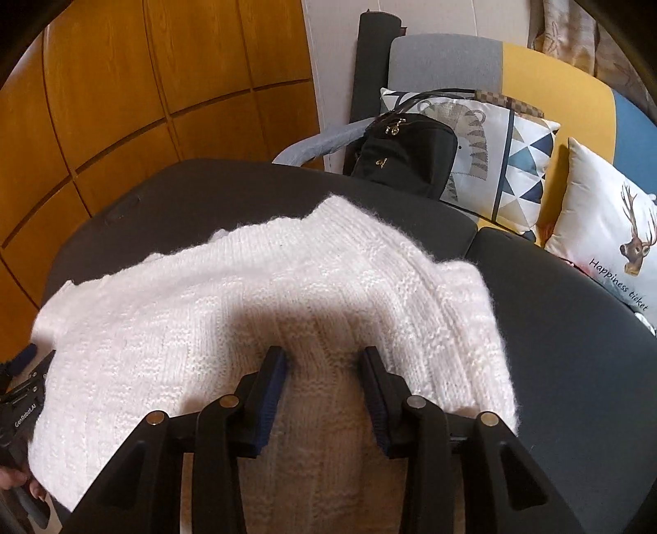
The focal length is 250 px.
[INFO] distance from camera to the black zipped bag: 0.529 meters.
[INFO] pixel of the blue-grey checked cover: No blue-grey checked cover in this image.
